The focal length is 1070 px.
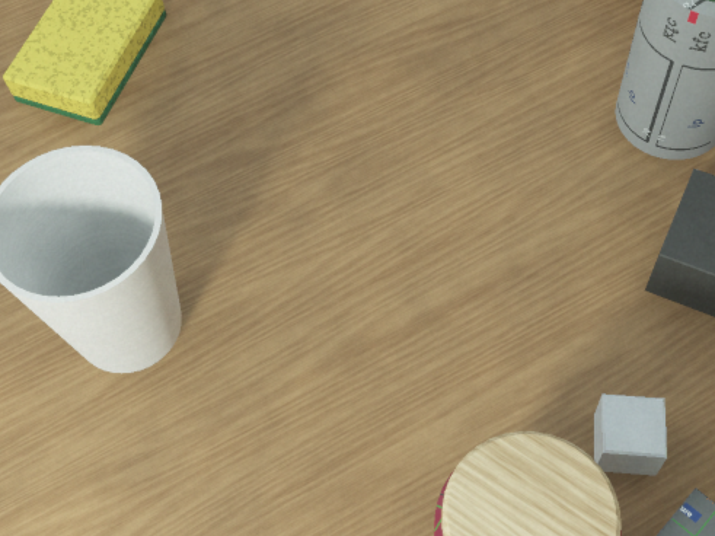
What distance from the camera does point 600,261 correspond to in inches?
24.09

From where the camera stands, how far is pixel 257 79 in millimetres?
688

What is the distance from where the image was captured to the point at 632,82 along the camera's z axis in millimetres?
608

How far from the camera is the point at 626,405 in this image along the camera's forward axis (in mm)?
537

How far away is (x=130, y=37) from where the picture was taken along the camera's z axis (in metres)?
0.679

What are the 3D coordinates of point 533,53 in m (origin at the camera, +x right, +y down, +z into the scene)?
(0.113, -0.138, 0.686)

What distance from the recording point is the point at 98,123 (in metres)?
0.674

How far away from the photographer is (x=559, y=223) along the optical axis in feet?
2.051

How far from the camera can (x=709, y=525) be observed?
50.9 cm

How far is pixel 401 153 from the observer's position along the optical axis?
0.655 m
